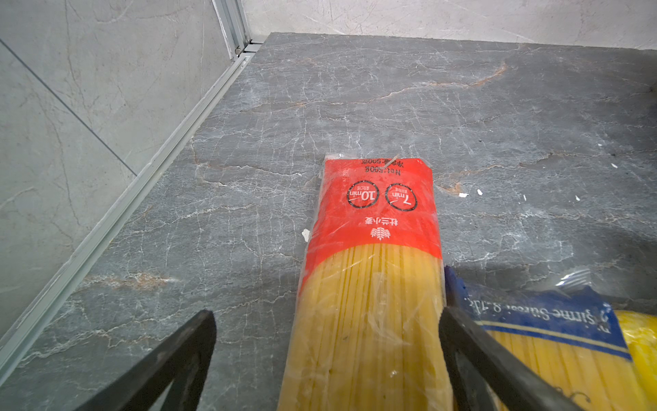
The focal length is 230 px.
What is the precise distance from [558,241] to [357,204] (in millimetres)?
147

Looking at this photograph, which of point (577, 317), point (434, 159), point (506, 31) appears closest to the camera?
point (577, 317)

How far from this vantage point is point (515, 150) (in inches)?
8.35

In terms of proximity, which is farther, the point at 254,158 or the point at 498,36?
the point at 498,36

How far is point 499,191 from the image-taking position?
187mm

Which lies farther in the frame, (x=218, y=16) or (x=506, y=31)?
(x=218, y=16)

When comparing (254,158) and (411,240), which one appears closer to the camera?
(411,240)

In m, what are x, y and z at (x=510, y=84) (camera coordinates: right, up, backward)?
(0.214, 0.121, -0.270)

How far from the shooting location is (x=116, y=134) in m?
0.253

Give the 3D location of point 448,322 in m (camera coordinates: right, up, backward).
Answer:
(0.047, -0.046, -0.090)

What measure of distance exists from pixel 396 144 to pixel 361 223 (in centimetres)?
11.5

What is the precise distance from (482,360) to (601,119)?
0.985 feet

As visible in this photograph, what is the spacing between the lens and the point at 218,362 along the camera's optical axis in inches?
5.19

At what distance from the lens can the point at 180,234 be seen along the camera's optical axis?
0.180 metres

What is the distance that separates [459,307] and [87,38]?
1.192 feet

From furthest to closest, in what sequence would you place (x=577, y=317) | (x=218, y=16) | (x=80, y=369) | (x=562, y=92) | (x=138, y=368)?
(x=218, y=16) → (x=562, y=92) → (x=80, y=369) → (x=577, y=317) → (x=138, y=368)

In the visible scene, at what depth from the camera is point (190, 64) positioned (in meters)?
0.334

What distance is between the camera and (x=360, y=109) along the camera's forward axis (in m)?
0.256

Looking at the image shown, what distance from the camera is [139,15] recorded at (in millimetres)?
259

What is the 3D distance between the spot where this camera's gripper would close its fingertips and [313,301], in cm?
2.9

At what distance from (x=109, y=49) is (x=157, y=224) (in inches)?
7.41

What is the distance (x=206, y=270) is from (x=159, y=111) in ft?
0.800

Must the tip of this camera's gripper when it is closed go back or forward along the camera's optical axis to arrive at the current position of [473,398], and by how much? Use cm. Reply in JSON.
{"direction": "back", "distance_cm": 1.7}

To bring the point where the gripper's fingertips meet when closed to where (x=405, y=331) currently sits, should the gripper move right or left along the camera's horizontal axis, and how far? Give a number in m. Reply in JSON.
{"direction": "right", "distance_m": 0.036}

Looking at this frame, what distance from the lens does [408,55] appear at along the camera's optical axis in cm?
31.7

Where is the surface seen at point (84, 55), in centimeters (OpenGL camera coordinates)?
(-23.0, 12.2, -21.6)

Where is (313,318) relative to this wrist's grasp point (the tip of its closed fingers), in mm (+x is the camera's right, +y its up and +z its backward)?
(-7, -8, -23)
